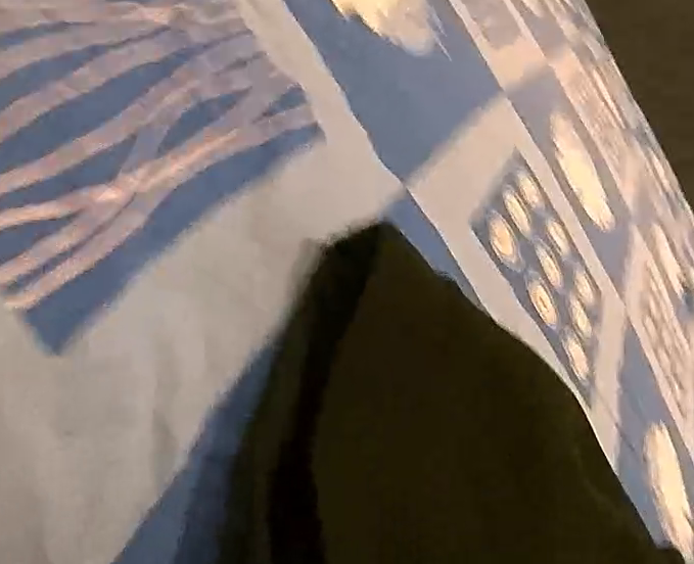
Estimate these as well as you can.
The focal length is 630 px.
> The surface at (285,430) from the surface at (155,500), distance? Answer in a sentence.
Measured point to point, the surface at (285,430) and the surface at (155,500) are 42 mm apart.
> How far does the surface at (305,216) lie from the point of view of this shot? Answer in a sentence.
The depth at the surface at (305,216) is 216 mm.
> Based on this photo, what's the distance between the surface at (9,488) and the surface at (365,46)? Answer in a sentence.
The real-world distance between the surface at (9,488) and the surface at (365,46) is approximately 270 mm.
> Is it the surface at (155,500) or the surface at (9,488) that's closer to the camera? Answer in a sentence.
Between the surface at (155,500) and the surface at (9,488), the one more in the foreground is the surface at (9,488).
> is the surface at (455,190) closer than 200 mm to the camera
Nope
